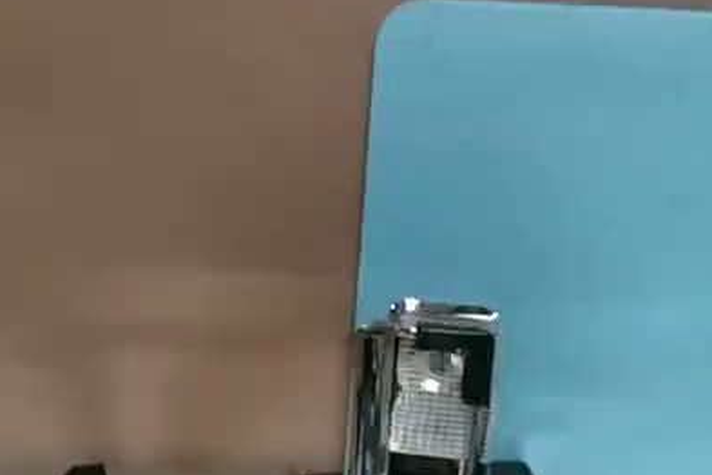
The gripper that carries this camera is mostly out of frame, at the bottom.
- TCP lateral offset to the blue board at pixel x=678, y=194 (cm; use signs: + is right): 7.5
